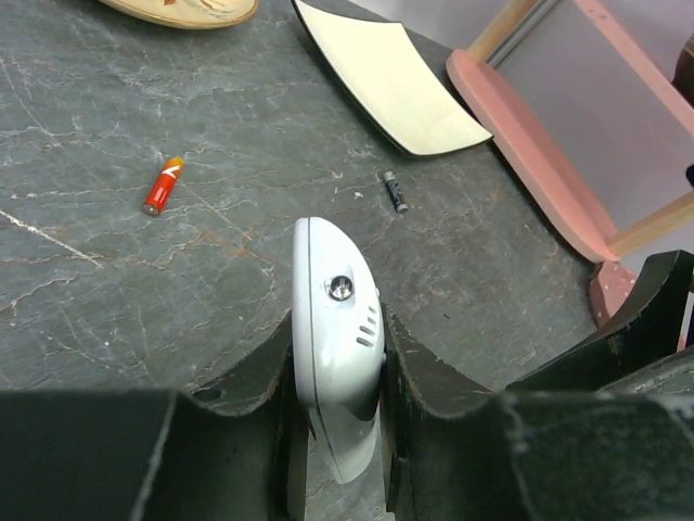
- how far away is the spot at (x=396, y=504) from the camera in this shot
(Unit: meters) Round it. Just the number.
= 0.09
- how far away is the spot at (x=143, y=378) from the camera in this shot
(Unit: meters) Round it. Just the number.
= 0.20
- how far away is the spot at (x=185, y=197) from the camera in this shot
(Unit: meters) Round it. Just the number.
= 0.26
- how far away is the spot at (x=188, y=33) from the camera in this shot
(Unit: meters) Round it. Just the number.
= 0.35
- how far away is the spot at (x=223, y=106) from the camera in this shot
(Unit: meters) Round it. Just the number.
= 0.33
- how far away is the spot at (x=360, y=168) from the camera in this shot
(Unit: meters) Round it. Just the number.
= 0.39
